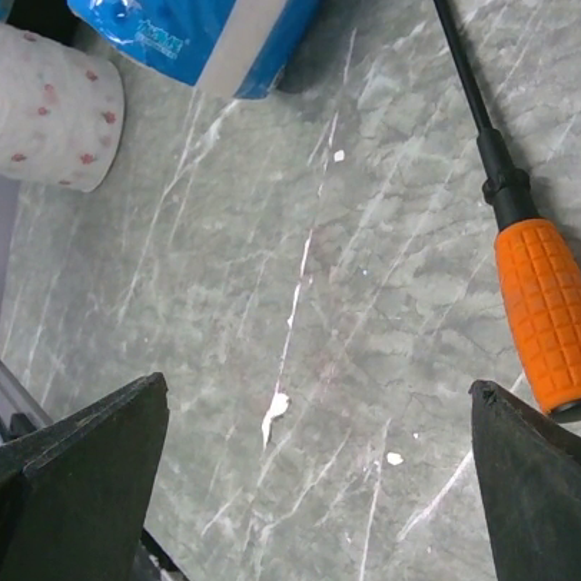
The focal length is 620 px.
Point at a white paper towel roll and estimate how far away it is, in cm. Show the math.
Position in the image: (26, 99)
Edges: (9, 177), (39, 35)
Span in the image = √((39 - 9)² + (177 - 35)²) = 145 px
Physical span ≈ 10.5 cm
Depth = focal length · physical span / span in the image = 620 · 10.5 / 145 = 44.9 cm
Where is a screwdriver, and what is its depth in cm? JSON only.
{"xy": [561, 339], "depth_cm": 18.2}
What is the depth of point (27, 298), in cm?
62.7
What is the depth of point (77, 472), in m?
0.100
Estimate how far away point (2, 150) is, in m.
0.444
